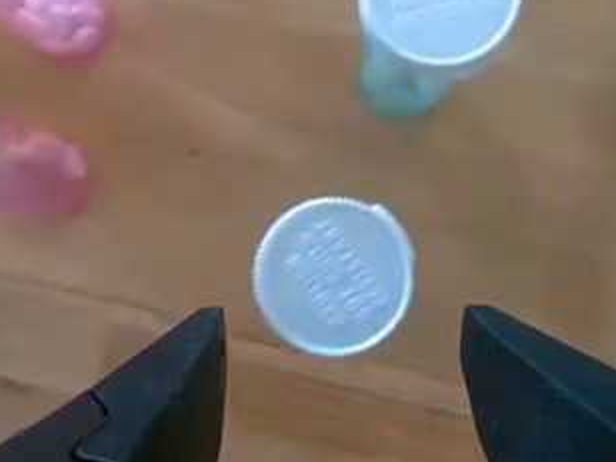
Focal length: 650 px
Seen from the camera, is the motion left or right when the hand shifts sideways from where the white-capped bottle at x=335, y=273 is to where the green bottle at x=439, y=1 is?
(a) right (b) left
a

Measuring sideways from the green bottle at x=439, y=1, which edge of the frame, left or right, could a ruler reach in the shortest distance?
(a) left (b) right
b

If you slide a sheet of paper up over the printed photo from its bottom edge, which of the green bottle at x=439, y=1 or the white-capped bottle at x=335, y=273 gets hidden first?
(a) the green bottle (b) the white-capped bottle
b

